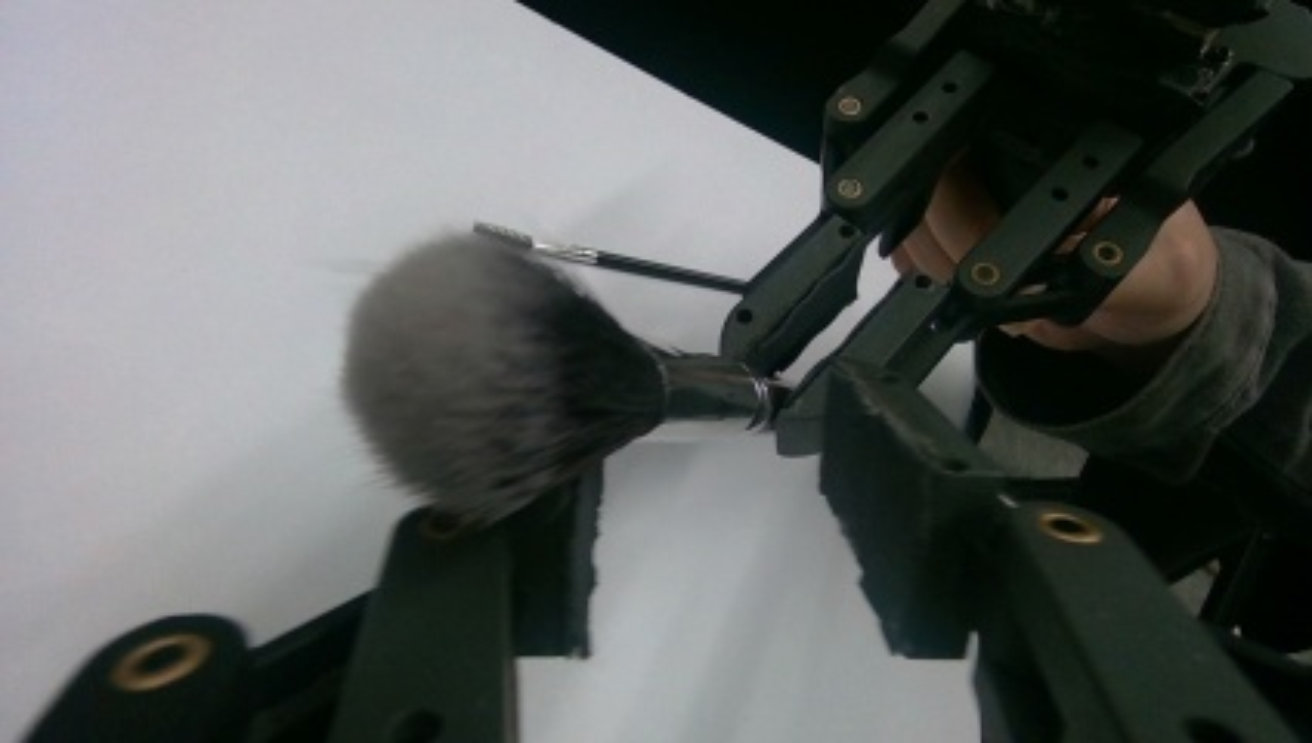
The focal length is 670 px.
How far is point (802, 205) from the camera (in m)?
0.452
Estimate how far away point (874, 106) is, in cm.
14.9
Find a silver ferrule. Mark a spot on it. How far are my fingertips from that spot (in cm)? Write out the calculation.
Where the fingertips would meet: at (713, 416), depth ~ 11.4 cm
Silver ferrule: at (722, 404), depth ~ 11.2 cm
Forward = object depth - fingertip depth = 11.2 - 11.4 = -0.2 cm
Right of the fingertips ~ 0.1 cm
Down from the fingertips ~ -0.2 cm
Total distance = sqrt(forward**2 + right**2 + down**2) = sqrt((-0.2)**2 + 0.1**2 + (-0.2)**2) = 0.3 cm
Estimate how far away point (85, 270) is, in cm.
21.0
